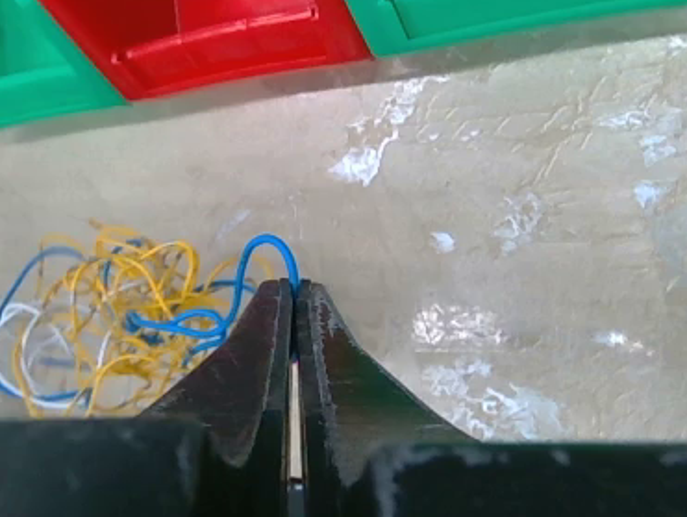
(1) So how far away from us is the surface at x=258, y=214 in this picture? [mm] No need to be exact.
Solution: 331
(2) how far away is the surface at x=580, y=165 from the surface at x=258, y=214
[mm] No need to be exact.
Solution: 141
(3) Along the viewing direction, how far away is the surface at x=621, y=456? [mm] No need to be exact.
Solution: 34
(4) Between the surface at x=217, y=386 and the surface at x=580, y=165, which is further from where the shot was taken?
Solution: surface at x=580, y=165
